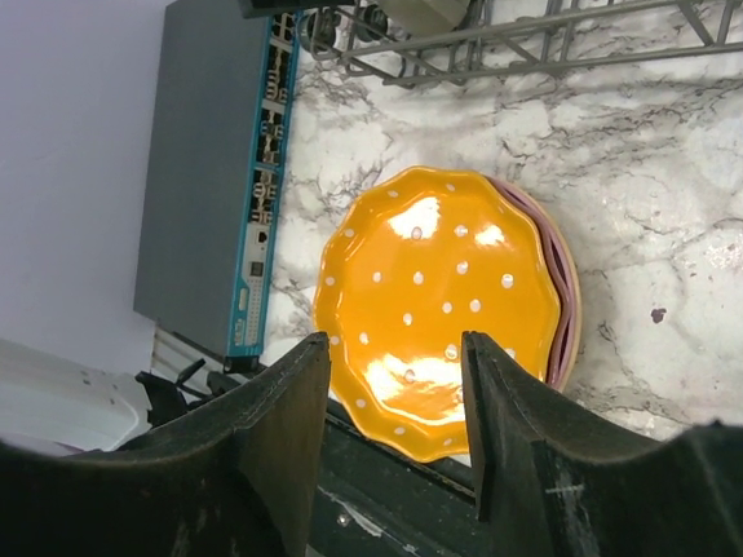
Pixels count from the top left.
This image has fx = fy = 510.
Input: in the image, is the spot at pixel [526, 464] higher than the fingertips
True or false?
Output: false
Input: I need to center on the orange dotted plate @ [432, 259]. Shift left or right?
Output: right
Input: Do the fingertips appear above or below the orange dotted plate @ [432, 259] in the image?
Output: below
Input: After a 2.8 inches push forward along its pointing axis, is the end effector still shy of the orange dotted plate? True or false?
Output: true
